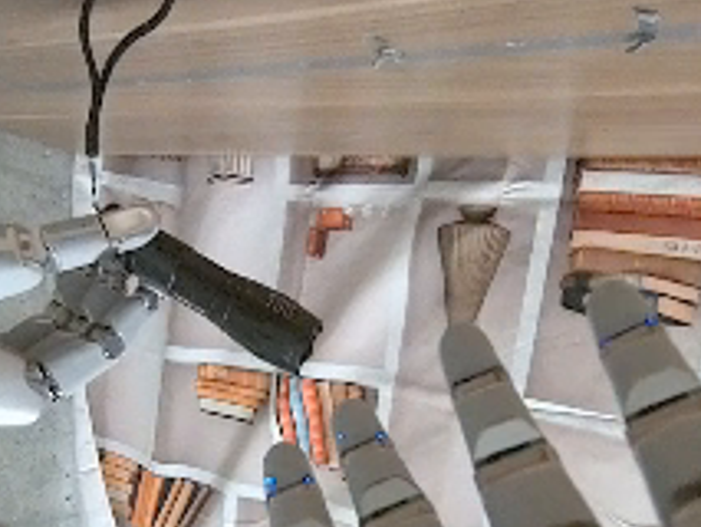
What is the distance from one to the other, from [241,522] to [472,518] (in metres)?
0.324

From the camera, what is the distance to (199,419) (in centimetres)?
97.8

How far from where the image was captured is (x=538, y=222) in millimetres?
769

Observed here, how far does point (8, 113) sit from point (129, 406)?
394 mm

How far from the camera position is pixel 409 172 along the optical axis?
854mm

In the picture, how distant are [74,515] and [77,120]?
54.7cm

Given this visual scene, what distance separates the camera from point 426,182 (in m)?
0.840

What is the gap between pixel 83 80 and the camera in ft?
2.316

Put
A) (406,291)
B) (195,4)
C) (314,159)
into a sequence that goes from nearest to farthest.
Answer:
1. (195,4)
2. (406,291)
3. (314,159)

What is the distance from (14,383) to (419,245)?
539mm

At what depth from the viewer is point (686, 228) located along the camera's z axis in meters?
0.697

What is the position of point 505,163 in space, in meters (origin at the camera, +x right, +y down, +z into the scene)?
(0.156, -0.088, 0.795)

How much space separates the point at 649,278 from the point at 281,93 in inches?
14.60

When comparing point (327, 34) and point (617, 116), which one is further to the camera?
point (617, 116)

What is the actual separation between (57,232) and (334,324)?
0.549 metres

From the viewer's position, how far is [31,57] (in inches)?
25.84

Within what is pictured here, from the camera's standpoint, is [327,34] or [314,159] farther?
[314,159]

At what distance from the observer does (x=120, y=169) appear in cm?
107.8

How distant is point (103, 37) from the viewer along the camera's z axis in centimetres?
58.9

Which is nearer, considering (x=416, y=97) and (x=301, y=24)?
(x=301, y=24)

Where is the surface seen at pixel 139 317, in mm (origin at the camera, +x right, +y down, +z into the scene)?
(-120, 30, 407)

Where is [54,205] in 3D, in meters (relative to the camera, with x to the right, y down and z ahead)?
(-0.432, -0.071, 1.065)

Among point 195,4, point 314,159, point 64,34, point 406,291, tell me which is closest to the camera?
point 195,4
